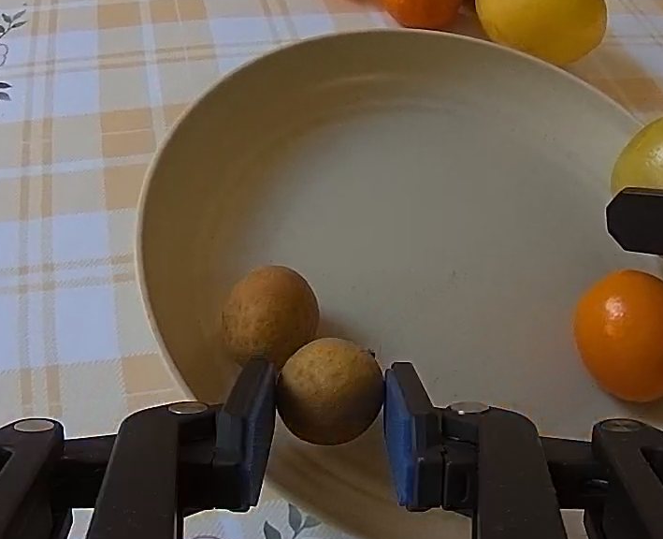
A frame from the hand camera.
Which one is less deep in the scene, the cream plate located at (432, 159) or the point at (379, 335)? That would be the point at (379, 335).
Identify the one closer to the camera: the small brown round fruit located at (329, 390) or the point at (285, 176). Should be the small brown round fruit located at (329, 390).
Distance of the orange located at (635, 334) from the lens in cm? About 18.1 cm.
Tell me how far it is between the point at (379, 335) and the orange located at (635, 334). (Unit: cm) Estimated: 7.3 cm.
